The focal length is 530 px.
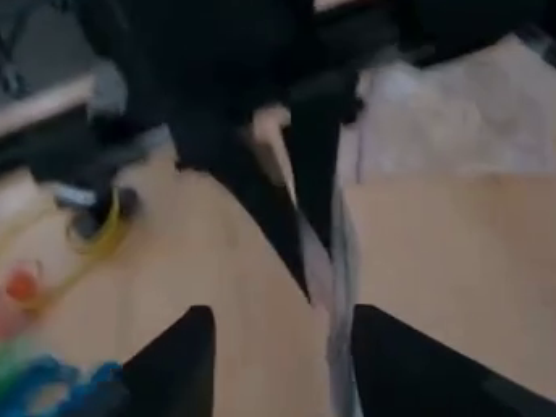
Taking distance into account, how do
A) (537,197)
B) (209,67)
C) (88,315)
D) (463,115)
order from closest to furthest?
(209,67) < (537,197) < (88,315) < (463,115)

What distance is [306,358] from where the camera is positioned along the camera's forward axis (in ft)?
1.054

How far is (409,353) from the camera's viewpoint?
8.3 centimetres

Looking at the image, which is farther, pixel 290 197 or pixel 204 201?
pixel 204 201

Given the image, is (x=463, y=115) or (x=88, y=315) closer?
(x=88, y=315)

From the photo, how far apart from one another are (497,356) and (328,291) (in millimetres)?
142

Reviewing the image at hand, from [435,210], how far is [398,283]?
2.64 inches

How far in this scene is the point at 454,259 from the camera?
0.345 meters

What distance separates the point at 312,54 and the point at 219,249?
0.248 metres

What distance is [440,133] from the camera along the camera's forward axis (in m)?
0.435

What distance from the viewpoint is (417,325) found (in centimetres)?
31.7

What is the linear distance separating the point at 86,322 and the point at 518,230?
31.7 cm

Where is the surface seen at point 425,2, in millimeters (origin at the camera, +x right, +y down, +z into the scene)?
(45, -63, 168)

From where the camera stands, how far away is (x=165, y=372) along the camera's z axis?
0.072m

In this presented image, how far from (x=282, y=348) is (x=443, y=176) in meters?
0.179

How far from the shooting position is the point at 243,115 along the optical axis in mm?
191

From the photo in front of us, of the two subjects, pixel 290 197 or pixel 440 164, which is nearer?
pixel 290 197

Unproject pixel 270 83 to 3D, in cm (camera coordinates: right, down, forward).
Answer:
(-0.3, -4.4, 18.6)

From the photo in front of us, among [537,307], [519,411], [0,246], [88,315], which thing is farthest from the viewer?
[0,246]

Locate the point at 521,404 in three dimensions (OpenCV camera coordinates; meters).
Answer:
(0.030, 0.025, 0.066)

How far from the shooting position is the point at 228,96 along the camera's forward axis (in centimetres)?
18.4

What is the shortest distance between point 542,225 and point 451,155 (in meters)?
0.092

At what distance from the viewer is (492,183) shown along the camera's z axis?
0.382 m
